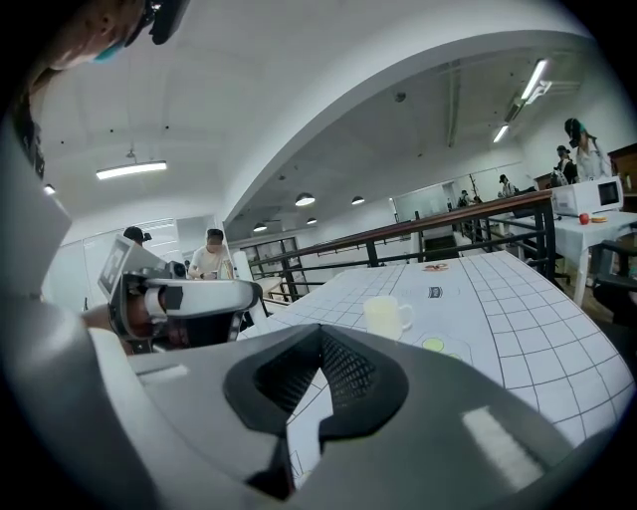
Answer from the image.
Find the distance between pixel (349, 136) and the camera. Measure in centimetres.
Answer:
319.9
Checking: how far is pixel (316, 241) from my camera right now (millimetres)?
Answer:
6918
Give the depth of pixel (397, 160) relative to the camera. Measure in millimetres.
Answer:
4593
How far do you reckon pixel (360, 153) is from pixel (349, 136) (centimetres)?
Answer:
99.2
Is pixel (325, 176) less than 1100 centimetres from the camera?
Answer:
Yes
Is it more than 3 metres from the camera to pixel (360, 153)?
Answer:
Yes
